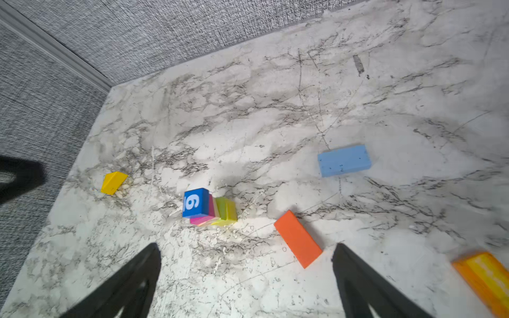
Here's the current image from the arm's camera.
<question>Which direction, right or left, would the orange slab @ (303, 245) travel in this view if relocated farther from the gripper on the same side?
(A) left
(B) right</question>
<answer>B</answer>
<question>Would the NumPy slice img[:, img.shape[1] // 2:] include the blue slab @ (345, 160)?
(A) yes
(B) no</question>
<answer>A</answer>
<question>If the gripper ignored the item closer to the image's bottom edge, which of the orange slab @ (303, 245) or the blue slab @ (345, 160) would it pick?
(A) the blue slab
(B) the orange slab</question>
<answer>A</answer>
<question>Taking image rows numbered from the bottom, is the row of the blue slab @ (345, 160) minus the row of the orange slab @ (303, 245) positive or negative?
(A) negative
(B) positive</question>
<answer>B</answer>
